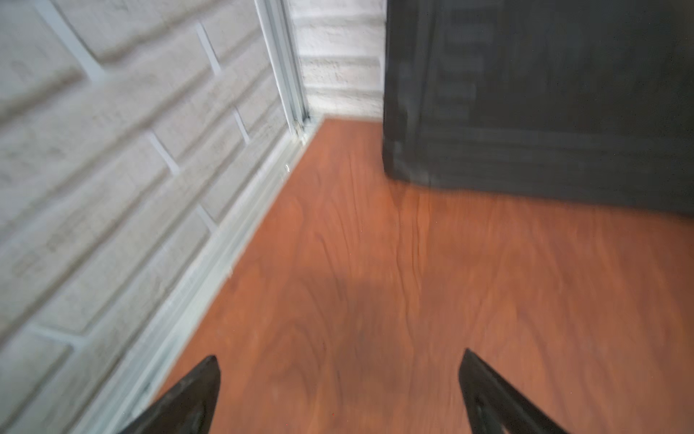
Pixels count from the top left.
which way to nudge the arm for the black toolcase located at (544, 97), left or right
Right
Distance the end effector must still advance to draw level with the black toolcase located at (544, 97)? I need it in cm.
13.5 cm
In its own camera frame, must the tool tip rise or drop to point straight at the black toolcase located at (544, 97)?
Up
